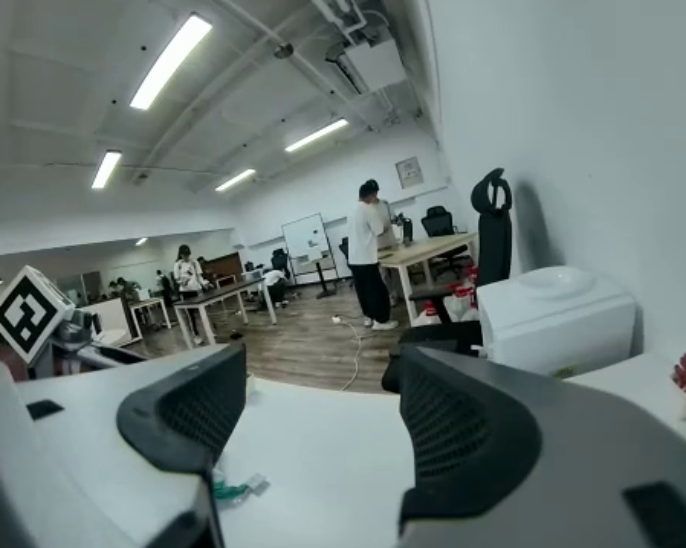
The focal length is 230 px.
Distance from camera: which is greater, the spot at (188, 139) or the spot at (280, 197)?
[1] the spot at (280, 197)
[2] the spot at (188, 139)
[1]
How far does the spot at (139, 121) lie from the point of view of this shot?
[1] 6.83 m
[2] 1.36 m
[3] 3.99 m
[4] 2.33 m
[4]
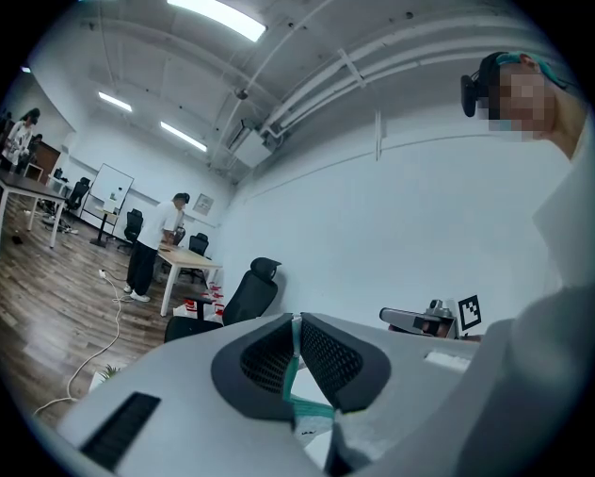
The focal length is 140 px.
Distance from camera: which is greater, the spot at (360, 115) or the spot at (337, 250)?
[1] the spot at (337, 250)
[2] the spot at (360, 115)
[2]
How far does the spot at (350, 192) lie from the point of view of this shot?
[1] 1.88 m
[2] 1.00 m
[2]
